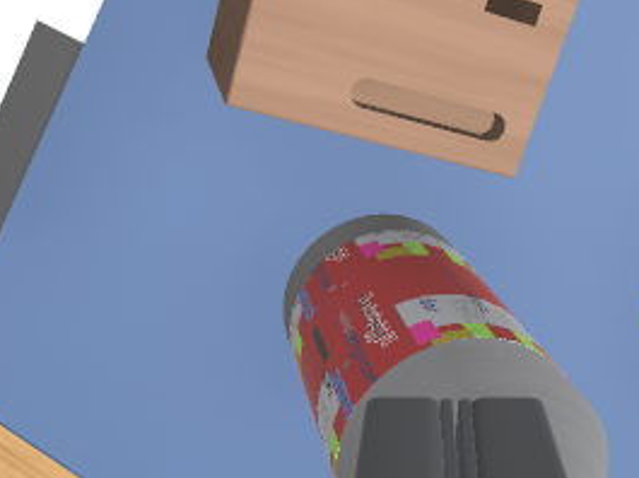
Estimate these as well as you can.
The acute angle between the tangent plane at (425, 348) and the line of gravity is 0°.
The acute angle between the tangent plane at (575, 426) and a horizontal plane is 60°.
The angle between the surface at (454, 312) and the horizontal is 90°.
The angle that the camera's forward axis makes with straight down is 22°.
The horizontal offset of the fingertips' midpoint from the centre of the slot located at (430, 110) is 0.03 m.
